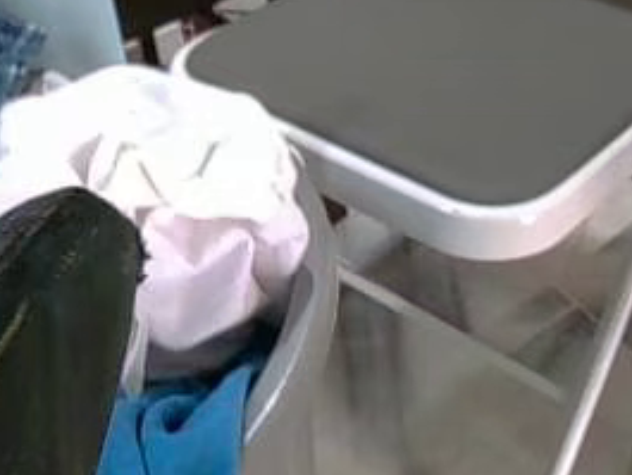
> Estimate how far from the lens point column 287, row 32 is.
~86.4 cm
> How far back from the lens is point column 60, row 297?
~8.3 cm
> distance from camera to point column 175, row 144?
~34.1 cm
> Is point column 184, row 239 more than 80 cm from where the picture was taken?
nope
> Which one is less deep in the scene, point column 411, row 459 or point column 65, row 180?
point column 65, row 180
> Between point column 65, row 180 and point column 411, row 459, how far is it?
~74.6 cm
> Can you tell how far point column 442, row 304 is from the camera?
~115.1 cm
